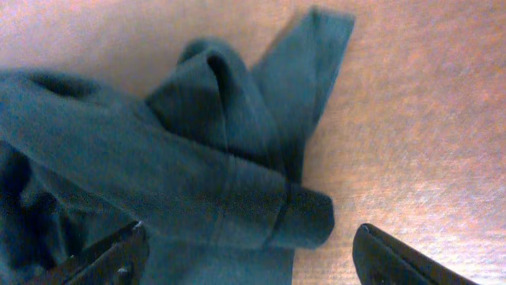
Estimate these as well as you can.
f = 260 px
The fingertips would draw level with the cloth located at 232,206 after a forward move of 3.9 cm.
